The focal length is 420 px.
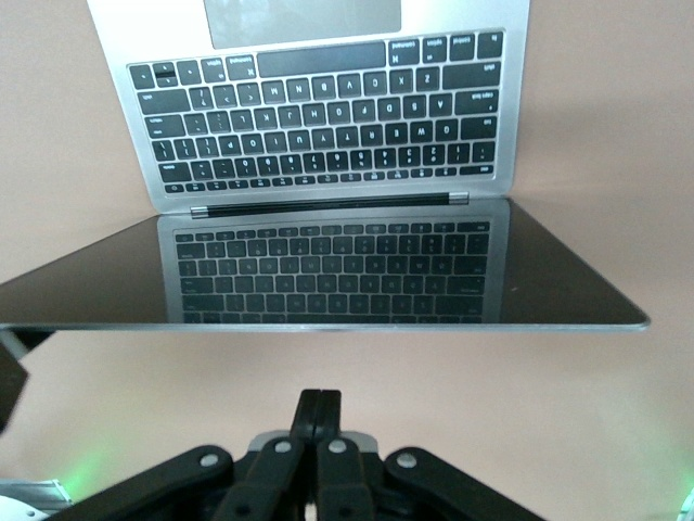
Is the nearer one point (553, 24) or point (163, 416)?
point (553, 24)

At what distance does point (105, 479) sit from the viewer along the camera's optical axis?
0.57 m

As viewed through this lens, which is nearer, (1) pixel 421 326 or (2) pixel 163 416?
(1) pixel 421 326

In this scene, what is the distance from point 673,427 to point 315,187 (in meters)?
0.46

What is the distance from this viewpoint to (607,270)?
36.9 cm

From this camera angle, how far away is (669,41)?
0.939 ft

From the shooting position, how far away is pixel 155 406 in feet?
1.62

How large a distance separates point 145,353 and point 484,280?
0.39 metres

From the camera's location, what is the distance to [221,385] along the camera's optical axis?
1.538 feet

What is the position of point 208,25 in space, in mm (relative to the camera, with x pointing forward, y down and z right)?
(297, -169, -101)

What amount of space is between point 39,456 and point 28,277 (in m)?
0.44

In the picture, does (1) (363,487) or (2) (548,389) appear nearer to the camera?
(1) (363,487)

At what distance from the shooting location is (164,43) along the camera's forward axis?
30.5 centimetres

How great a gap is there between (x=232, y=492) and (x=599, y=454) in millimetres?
525

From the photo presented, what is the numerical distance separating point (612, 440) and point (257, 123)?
0.50m

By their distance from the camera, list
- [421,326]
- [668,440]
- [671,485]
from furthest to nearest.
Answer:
1. [671,485]
2. [668,440]
3. [421,326]

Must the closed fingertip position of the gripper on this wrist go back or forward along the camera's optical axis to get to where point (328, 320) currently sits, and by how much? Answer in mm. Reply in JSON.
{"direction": "forward", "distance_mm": 31}

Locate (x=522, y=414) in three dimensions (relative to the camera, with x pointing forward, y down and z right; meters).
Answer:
(0.457, 0.166, 0.189)

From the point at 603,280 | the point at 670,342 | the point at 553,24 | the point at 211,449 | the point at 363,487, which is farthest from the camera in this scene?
the point at 670,342

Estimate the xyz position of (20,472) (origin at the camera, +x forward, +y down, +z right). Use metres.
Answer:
(0.574, 0.290, -0.454)

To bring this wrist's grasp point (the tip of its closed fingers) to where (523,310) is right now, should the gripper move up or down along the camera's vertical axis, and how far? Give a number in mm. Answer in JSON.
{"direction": "up", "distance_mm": 38}

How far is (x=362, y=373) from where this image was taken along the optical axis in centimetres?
44.6

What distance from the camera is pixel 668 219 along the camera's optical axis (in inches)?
13.54

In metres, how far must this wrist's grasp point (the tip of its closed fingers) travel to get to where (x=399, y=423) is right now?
0.34

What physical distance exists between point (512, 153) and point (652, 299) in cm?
19.9

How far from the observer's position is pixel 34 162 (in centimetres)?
36.0

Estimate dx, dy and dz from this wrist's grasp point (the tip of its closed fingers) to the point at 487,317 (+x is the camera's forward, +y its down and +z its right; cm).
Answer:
(1.8, -3.6, 7.0)
